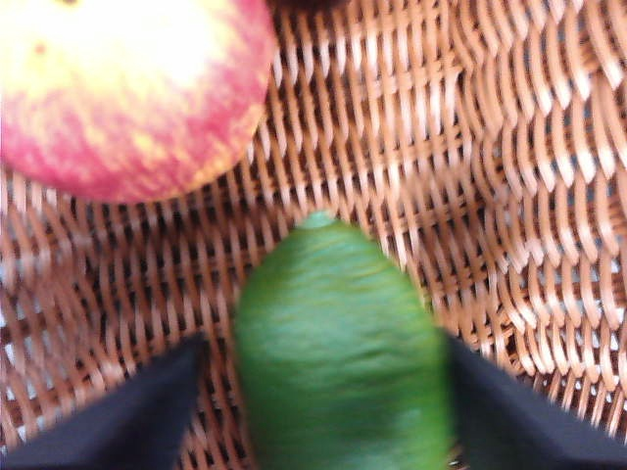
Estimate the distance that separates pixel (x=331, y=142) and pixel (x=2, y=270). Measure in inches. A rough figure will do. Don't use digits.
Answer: four inches
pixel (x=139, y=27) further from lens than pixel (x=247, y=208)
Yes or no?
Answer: no
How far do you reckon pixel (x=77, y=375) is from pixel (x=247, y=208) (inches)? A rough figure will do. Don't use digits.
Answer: three inches
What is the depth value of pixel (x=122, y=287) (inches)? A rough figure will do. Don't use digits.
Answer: six inches
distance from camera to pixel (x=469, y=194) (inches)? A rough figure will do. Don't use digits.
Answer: six inches
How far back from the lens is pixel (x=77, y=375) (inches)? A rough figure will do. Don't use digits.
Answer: five inches
